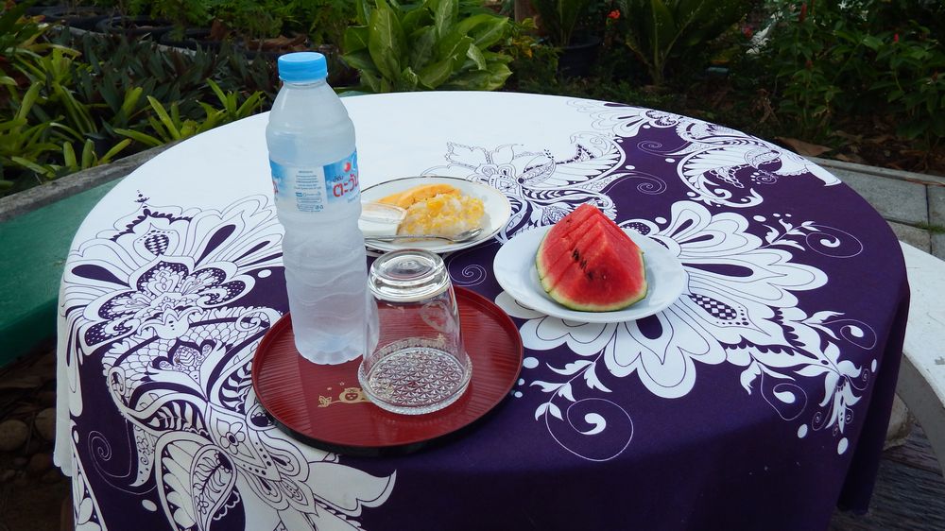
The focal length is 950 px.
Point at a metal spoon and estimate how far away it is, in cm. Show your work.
Location: (430, 236)
Edges: (364, 238), (481, 232)
Size in pixels = √((481 - 364)² + (238 - 232)²) = 117 px
Actual size ≈ 10.7 cm
Depth = focal length × actual size / size in pixels = 950 × 10.7 / 117 = 86.9 cm
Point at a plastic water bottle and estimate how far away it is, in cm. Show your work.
Location: (319, 211)
Edges: (302, 52), (336, 361)
Size in pixels = √((336 - 302)² + (361 - 52)²) = 311 px
Actual size ≈ 22.5 cm
Depth = focal length × actual size / size in pixels = 950 × 22.5 / 311 = 68.7 cm
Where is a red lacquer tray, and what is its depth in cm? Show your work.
Location: (360, 419)
Edges: (264, 406), (521, 365)
Size in pixels = √((521 - 264)² + (406 - 365)²) = 260 px
Actual size ≈ 18.5 cm
Depth = focal length × actual size / size in pixels = 950 × 18.5 / 260 = 67.6 cm
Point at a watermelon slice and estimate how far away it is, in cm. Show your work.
Location: (591, 264)
Edges: (545, 234), (643, 298)
Size in pixels = √((643 - 545)² + (298 - 234)²) = 117 px
Actual size ≈ 9.4 cm
Depth = focal length × actual size / size in pixels = 950 × 9.4 / 117 = 76.3 cm
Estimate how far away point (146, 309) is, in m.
0.76
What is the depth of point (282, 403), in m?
0.67
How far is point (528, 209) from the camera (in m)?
0.96
